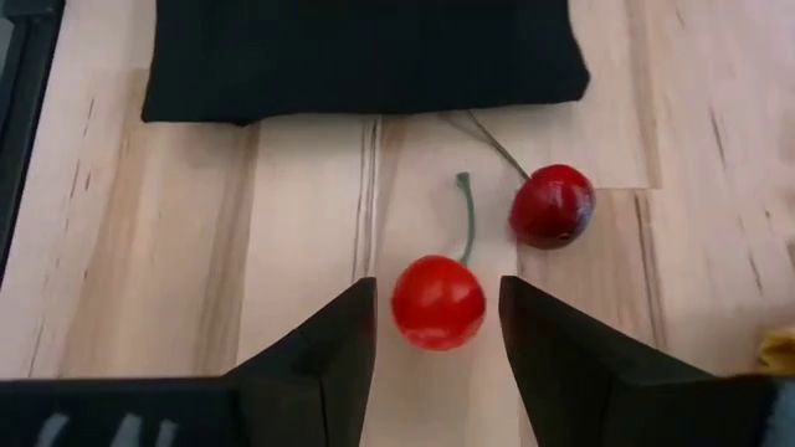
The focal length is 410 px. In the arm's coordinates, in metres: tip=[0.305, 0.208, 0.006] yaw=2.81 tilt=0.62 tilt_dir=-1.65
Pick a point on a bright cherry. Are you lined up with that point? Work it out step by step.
Bright cherry: pixel (437, 302)
Going straight down, the gripper lands at: (444, 293)
Error right in the picture ≈ -0.001 m
Error up in the picture ≈ -0.003 m
Picture right, in the arm's axes = (cos(yaw), sin(yaw)) = (cos(2.81), sin(2.81)) = (-0.946, 0.326)
Picture up, in the arm's axes = (-sin(yaw), cos(yaw)) = (-0.326, -0.946)
Move = error right · picture right + error up · picture up = -0.001 · (-0.946, 0.326) + (-0.003) · (-0.326, -0.946) = (0.002, 0.003) m
Target = tip + move = (0.305, 0.208) + (0.002, 0.003) = (0.307, 0.211) m
Distance to move = √(0.002² + 0.003²) = 0.004 m
Lined up (within 0.02 m)? 0.004 < 0.02, so yes
